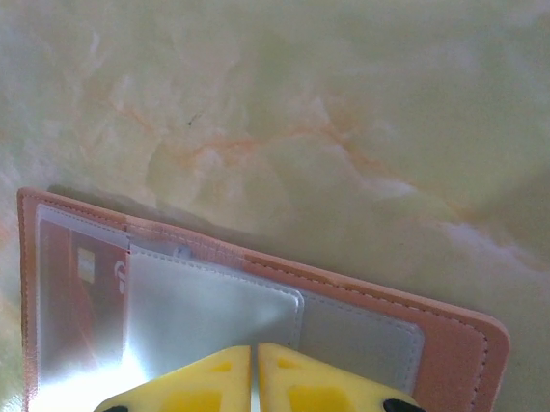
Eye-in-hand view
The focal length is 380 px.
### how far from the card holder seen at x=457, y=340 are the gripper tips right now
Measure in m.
0.046 m

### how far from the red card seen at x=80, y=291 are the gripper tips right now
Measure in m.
0.074 m

